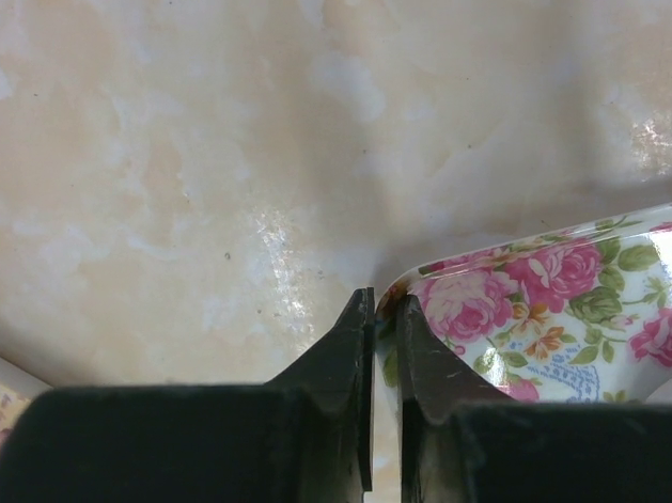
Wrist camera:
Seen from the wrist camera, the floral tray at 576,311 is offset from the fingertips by 62 mm right.
